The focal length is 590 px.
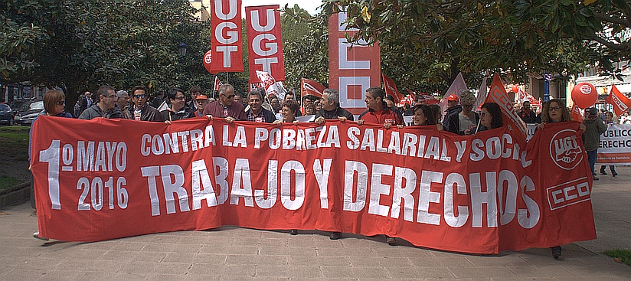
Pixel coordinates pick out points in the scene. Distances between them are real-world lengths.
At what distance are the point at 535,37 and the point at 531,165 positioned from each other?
54.0 inches

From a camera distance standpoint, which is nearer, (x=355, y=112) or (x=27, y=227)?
(x=27, y=227)

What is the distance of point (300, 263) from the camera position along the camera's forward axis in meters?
5.98

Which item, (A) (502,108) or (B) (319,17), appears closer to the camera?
(A) (502,108)

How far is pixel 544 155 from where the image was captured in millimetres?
6426

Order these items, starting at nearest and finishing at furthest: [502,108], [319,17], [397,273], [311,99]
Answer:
[397,273]
[502,108]
[319,17]
[311,99]

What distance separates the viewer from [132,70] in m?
14.6

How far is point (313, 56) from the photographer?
23.6 m

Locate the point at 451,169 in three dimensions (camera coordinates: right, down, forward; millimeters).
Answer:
(1520, 325, 6586)

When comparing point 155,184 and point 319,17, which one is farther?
point 319,17

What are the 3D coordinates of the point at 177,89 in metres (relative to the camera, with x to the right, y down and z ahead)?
(-2.15, -0.80, 9.14)

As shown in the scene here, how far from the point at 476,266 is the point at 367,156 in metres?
1.85

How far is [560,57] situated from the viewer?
13328mm

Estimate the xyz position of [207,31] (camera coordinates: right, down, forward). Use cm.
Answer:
(-758, -772, 4150)

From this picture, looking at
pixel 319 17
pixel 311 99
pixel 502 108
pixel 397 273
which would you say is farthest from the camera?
pixel 311 99

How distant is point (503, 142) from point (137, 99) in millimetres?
5173

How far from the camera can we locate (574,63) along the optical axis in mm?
13820

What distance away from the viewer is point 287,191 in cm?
739

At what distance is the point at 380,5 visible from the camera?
21.5 feet

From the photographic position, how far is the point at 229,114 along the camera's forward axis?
8.18 meters

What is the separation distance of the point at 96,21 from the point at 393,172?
8293 mm

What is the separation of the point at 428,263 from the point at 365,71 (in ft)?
15.2

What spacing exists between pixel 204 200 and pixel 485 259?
3.40 metres
